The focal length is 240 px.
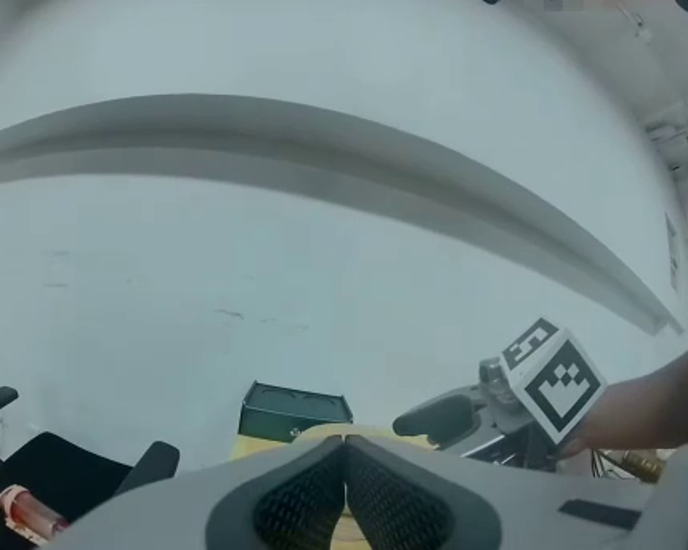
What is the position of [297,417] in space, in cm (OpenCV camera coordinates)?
(-9.7, 29.4, 44.0)

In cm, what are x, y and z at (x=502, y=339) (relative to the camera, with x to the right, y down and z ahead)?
(54.8, 20.1, 72.8)

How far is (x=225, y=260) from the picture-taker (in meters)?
0.595

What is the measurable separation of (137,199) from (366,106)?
665mm

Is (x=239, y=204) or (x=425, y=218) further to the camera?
(x=425, y=218)

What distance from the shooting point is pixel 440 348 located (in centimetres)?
67.2

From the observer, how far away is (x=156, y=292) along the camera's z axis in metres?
0.543

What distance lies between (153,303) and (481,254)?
999mm

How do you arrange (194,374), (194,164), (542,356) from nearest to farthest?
(542,356) < (194,374) < (194,164)

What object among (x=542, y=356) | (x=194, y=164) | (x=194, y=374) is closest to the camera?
(x=542, y=356)

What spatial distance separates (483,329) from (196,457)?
963mm

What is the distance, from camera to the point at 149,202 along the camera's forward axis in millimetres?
577

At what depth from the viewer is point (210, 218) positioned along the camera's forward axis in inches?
23.83

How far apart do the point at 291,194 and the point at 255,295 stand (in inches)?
11.50

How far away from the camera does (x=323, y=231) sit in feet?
2.166

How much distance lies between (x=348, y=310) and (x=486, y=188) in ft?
1.904

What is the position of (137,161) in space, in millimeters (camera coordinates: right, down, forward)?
(-614, -376, 586)

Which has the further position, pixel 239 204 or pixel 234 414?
pixel 239 204

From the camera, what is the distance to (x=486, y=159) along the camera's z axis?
615 mm

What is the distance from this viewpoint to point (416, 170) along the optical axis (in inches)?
28.56

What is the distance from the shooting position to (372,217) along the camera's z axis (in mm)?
699

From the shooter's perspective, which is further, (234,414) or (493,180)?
(493,180)

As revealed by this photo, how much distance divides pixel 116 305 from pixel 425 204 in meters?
0.950
